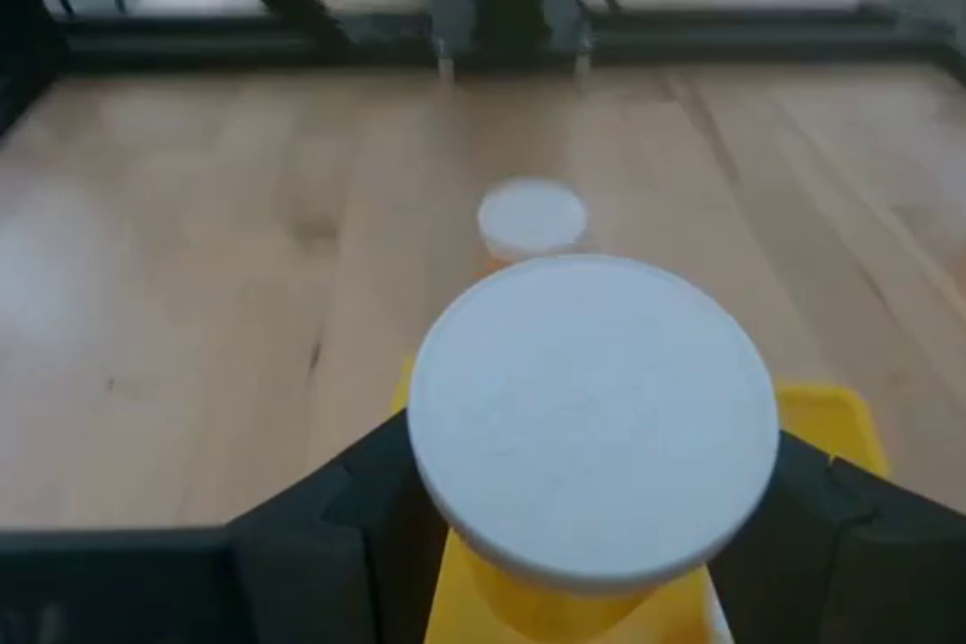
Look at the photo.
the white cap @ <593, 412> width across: 4.4 cm
